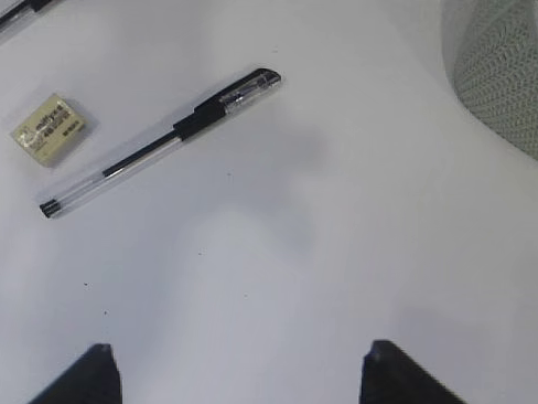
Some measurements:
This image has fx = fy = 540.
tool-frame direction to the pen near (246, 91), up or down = up
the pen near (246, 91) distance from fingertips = 21.7cm
